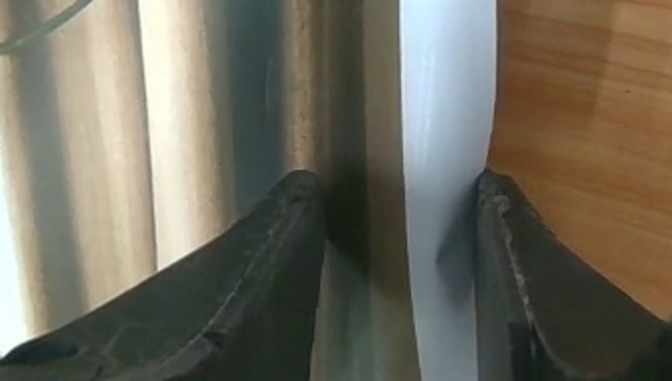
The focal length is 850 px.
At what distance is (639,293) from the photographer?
0.517 ft

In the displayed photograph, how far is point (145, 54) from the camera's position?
0.592 feet

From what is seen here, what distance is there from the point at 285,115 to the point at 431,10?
0.127 feet

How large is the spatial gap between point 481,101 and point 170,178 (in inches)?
2.77

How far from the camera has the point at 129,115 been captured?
0.610 feet

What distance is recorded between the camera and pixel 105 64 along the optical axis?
0.607 ft

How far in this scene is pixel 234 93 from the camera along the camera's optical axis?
0.574ft

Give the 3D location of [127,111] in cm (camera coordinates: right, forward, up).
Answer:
(-4.4, 18.6, 1.7)

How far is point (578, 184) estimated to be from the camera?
0.157 meters

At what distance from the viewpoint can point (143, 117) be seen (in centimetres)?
18.5

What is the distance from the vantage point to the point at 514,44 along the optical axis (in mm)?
155

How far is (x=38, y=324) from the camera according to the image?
0.678 ft

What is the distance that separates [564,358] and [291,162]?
10.9 centimetres

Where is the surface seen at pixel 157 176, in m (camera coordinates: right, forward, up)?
(-0.038, 0.187, 0.003)

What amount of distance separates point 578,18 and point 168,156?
9.0cm

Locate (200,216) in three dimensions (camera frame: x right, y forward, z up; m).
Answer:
(-0.028, 0.185, -0.005)
